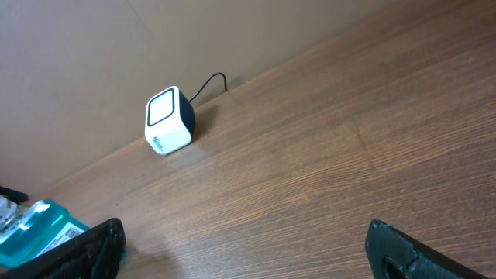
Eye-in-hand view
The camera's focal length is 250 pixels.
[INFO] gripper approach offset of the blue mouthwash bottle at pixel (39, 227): 14.3 centimetres
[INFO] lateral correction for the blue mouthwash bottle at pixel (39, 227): Left
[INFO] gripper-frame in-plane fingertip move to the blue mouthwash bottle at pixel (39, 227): 23.7 centimetres to the left, then 13.9 centimetres down
